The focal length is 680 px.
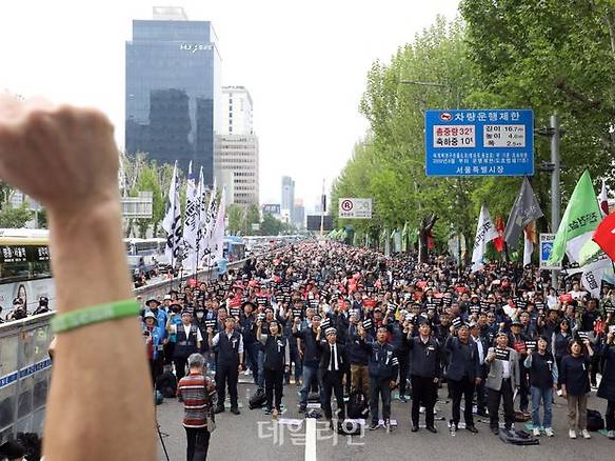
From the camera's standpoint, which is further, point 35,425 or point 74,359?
point 35,425

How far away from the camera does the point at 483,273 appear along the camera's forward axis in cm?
3004

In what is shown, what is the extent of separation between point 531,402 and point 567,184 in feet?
48.8

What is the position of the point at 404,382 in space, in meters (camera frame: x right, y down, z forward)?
(1.84, 2.87, 12.80)

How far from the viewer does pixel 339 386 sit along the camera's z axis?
10785mm

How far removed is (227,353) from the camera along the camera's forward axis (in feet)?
37.0

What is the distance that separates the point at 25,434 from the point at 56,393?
6387 mm

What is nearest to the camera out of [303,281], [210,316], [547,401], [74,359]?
[74,359]

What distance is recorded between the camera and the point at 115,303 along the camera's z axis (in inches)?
46.0

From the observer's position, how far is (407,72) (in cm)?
3261

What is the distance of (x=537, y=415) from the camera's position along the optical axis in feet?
33.0

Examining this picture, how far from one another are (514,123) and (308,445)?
11.0 metres

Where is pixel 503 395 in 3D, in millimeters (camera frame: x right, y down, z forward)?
(2960, 2484, 10199)

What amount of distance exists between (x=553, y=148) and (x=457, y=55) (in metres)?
13.6

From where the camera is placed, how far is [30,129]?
42.1 inches

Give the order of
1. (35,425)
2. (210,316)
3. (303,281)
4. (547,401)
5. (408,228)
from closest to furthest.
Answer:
1. (35,425)
2. (547,401)
3. (210,316)
4. (303,281)
5. (408,228)

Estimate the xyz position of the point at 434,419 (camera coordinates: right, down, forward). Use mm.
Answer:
(2037, 3034, 10872)

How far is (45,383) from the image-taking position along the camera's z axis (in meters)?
8.73

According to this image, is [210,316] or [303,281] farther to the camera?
[303,281]

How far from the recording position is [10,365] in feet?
25.0

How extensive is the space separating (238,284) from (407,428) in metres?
12.9

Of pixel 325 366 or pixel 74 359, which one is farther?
pixel 325 366

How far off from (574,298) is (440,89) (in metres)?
16.1
